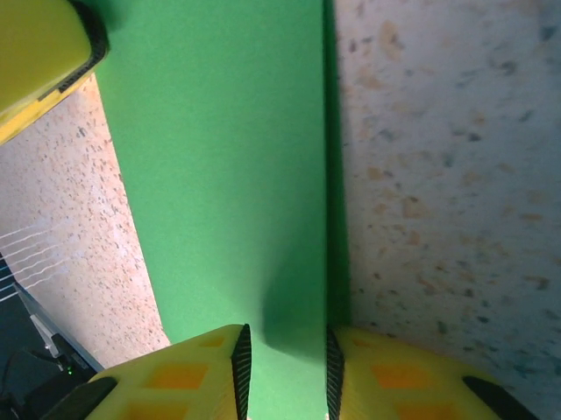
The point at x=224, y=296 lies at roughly 4.9 inches from the camera.
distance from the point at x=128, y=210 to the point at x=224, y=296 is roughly 2.5 inches
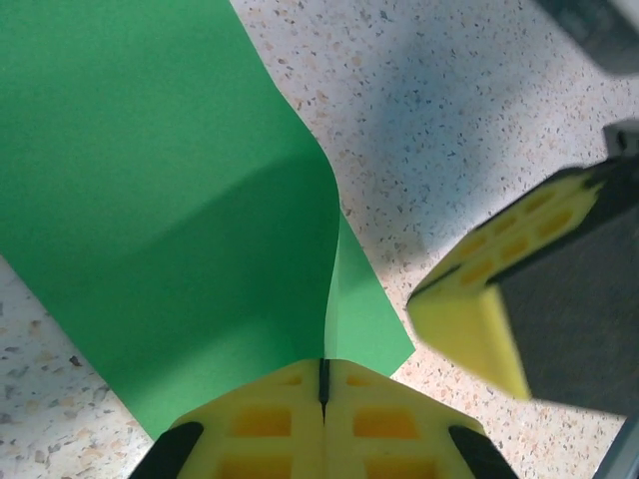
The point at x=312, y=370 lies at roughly 3.2 inches from the camera.
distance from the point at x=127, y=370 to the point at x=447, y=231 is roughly 5.6 inches
